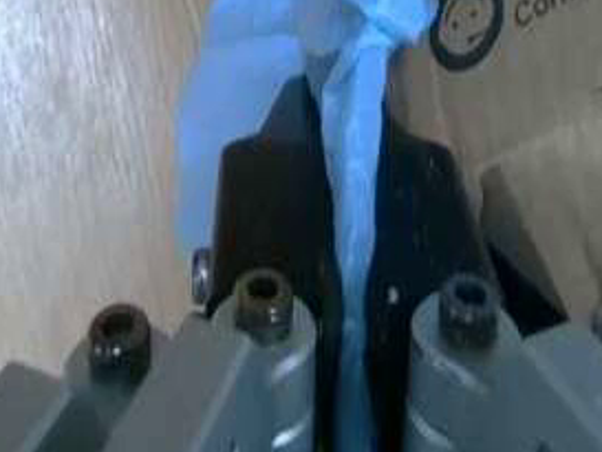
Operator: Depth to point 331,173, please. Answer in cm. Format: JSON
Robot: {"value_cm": 11.5}
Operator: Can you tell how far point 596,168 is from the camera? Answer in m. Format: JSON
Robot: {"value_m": 0.129}
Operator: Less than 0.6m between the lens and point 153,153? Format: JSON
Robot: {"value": true}
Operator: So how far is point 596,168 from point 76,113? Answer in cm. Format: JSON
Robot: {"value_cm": 24.7}
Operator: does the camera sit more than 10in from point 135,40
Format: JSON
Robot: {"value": true}
